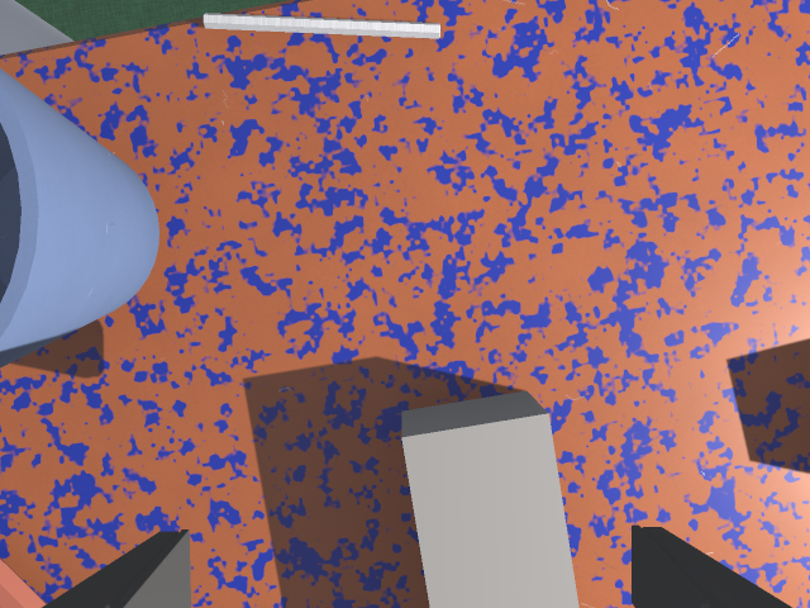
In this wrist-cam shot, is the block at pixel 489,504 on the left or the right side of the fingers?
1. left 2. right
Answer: 2
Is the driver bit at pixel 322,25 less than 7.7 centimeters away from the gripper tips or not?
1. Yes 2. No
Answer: 2
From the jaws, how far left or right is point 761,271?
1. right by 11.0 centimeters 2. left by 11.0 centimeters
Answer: 1
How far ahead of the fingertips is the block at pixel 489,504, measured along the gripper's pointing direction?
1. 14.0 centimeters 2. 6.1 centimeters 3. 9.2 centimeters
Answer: 2
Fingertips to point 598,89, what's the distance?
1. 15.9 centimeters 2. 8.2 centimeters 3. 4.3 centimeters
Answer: 1
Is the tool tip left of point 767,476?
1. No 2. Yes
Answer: 2
